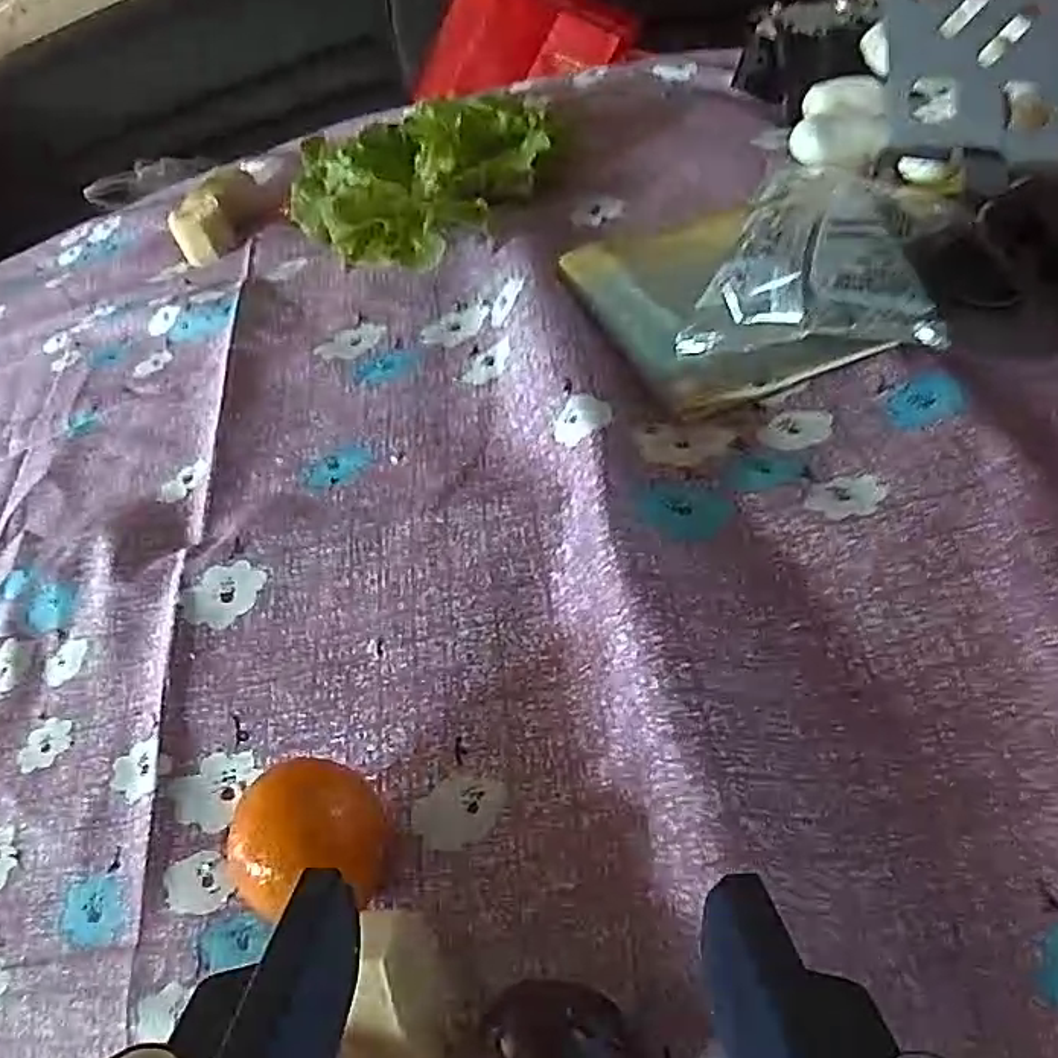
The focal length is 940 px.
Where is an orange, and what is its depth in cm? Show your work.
Position in the image: (305, 813)
Opposite edges: (223, 849), (389, 822)
Apparent size = √((389 − 223)² + (849 − 822)²) = 168 px
True size ≈ 3.4 cm
Depth = focal length × true size / apparent size = 940 × 3.4 / 168 = 19.0 cm
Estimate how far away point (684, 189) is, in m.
0.343
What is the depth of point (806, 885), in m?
0.162
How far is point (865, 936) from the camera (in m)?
0.156
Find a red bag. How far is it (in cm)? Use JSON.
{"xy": [516, 23], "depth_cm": 79.4}
